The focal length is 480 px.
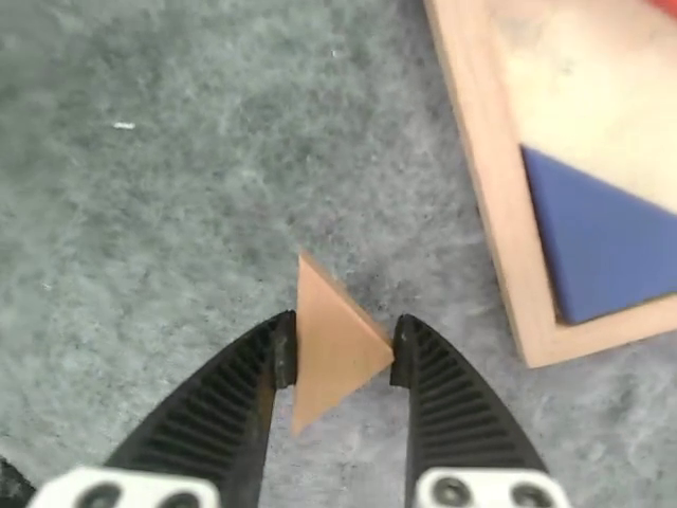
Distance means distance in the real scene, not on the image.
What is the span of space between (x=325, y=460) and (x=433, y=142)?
4.08 inches

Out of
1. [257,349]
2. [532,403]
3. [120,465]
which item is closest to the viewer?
[120,465]

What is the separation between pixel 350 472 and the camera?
0.15 m

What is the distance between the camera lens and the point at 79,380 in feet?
0.46

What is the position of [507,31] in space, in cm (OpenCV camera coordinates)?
(3.4, -4.8, 10.3)

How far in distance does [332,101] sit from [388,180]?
0.02 m

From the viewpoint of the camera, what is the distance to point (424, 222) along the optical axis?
0.12 metres

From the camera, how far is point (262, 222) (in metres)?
0.12

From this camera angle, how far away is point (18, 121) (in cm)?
11.3

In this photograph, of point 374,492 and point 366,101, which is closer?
point 366,101

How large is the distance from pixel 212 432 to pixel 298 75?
78mm

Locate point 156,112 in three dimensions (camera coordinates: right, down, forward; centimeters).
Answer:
(-4.5, -3.3, 11.3)

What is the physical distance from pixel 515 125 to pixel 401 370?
0.06 m

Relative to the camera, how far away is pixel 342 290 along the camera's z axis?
119 mm

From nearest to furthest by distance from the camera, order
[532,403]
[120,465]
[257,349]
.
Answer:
[120,465] → [257,349] → [532,403]

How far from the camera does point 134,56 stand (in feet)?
0.35

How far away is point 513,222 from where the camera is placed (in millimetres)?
114

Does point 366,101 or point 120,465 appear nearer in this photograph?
point 120,465

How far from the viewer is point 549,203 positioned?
11.2 cm

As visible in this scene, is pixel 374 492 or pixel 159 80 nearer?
pixel 159 80

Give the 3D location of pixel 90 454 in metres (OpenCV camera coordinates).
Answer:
(-0.081, 0.063, 0.150)

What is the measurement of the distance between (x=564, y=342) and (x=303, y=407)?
7.1 centimetres

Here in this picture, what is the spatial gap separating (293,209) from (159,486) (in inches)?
2.72
